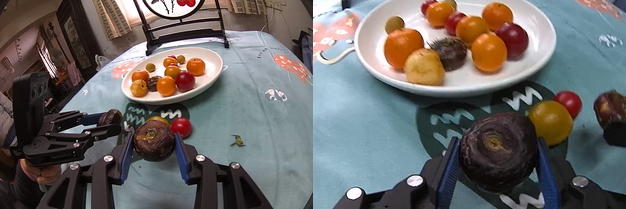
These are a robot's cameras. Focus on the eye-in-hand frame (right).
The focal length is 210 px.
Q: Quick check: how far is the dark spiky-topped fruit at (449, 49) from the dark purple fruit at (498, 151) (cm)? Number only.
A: 13.9
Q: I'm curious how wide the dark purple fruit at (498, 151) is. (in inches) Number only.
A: 1.6
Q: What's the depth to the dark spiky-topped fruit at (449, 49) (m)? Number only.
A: 0.212
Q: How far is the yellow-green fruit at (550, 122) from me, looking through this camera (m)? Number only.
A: 0.162
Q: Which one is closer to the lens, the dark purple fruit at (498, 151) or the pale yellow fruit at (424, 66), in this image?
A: dark purple fruit
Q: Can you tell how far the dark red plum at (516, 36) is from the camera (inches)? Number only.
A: 8.9
